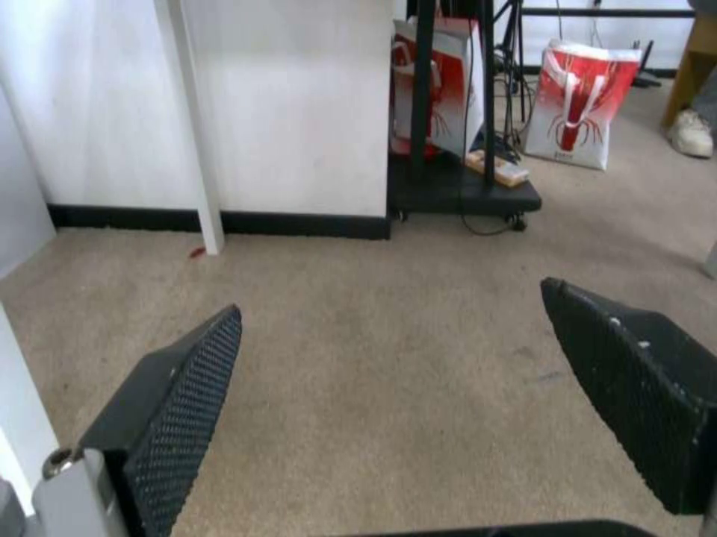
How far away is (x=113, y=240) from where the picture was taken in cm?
93.7

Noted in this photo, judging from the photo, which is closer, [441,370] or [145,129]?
[441,370]

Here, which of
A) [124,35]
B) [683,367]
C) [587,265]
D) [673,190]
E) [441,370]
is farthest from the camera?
[673,190]

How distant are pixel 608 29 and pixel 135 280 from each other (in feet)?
10.136

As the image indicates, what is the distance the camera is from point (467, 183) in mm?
1029

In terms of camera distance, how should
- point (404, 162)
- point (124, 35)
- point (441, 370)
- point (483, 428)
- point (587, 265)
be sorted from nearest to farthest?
point (483, 428) < point (441, 370) < point (124, 35) < point (587, 265) < point (404, 162)

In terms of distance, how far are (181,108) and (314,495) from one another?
0.630 metres

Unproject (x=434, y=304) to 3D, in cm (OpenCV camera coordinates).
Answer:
(15.5, 4.6, 77.6)

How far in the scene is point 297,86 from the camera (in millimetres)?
812

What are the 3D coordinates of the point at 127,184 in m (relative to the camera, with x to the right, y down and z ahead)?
(-0.608, -0.179, 0.927)

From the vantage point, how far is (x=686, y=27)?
249.3 cm

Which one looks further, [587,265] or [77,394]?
[587,265]

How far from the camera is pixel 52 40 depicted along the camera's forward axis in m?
0.791

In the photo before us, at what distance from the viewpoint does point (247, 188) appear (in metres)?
0.917

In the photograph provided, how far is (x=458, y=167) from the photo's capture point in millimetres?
1105

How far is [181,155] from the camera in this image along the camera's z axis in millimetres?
893

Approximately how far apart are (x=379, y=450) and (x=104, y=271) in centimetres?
72.7

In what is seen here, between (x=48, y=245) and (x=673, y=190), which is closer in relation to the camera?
(x=48, y=245)

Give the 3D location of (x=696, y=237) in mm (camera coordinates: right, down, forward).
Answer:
(934, -83, 1012)

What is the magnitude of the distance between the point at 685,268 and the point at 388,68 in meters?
0.819

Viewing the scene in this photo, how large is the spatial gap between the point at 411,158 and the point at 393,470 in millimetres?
664

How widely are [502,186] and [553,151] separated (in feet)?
1.754

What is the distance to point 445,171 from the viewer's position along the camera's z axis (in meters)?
1.078
